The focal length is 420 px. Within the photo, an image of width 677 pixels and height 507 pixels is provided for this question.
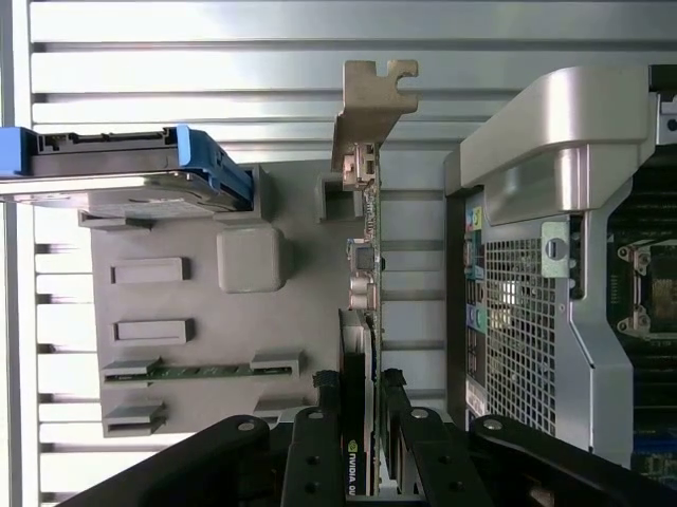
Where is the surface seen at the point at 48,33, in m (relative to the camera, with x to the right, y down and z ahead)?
(-0.231, -0.181, 0.330)

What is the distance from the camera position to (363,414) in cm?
14.3

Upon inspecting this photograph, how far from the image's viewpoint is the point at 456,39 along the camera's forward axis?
327 millimetres

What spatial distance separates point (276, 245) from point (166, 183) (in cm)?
5.5

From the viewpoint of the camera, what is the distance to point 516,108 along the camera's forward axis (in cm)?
19.1

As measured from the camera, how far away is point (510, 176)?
9.72 inches

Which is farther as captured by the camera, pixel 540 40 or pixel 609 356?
pixel 540 40

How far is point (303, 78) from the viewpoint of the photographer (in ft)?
1.073

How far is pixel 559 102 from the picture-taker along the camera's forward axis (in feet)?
0.543

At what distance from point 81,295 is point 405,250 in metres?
0.261

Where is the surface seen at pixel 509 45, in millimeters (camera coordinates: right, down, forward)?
(136, -169, 327)

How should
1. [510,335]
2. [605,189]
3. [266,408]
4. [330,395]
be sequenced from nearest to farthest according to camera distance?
[330,395] < [605,189] < [510,335] < [266,408]

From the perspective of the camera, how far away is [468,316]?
30.9cm

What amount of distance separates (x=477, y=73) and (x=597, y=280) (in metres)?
0.216

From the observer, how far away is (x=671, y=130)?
0.164 meters

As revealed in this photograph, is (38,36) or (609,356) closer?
(609,356)

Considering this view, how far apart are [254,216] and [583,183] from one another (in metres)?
0.196
